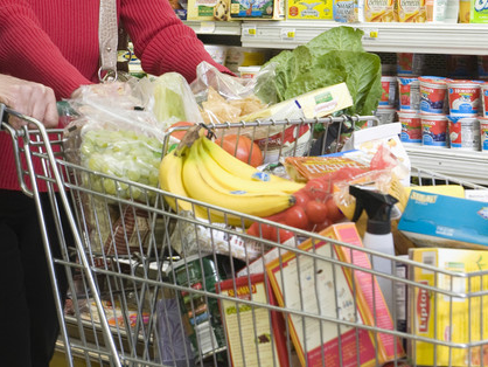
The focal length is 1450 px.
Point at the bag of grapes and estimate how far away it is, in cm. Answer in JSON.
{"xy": [116, 138], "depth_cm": 214.9}
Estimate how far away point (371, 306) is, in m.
1.878
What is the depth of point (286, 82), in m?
2.646
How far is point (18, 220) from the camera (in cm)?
264.1
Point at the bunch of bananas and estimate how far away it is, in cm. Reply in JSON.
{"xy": [222, 184], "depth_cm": 208.3}
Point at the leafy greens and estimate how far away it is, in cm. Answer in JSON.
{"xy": [325, 70], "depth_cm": 265.6}
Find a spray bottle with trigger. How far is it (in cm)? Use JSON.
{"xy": [378, 233], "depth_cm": 195.5}
